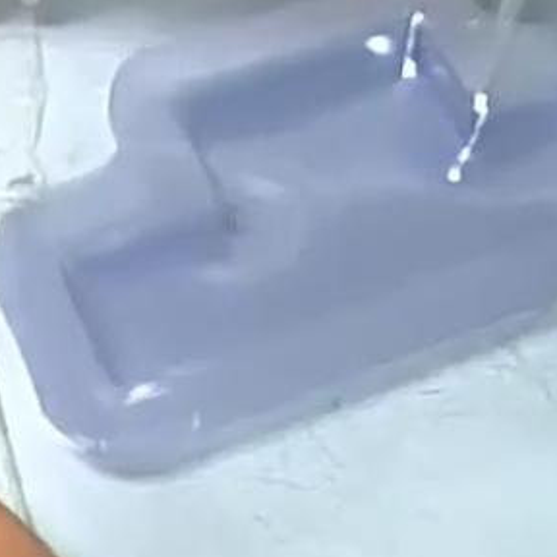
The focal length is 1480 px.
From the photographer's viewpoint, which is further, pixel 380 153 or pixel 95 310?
pixel 380 153

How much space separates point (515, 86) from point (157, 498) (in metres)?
0.109

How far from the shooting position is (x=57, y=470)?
254 mm

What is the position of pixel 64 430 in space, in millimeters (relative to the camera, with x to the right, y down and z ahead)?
(-37, 26, 256)

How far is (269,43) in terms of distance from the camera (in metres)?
0.297

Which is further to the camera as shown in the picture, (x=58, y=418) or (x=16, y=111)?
(x=16, y=111)

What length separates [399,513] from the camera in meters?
0.256

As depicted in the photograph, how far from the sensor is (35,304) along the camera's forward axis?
262 millimetres

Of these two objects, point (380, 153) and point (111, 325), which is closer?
point (111, 325)

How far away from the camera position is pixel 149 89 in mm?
289

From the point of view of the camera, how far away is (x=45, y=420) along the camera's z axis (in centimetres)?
25.5

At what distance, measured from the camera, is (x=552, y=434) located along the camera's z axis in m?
0.265

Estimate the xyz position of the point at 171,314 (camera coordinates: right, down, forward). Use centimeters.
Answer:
(-2.0, 0.7, 26.9)

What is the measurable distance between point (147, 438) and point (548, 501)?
71mm

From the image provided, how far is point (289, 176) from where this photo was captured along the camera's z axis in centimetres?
28.6

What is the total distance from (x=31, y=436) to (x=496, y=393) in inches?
3.30

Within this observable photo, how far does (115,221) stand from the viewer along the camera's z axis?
0.272 m

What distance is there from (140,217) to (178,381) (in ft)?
0.106

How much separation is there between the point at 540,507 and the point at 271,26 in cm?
11.0

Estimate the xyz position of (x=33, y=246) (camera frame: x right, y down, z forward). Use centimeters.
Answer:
(-4.4, -0.6, 26.6)

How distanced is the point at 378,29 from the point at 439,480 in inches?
3.68
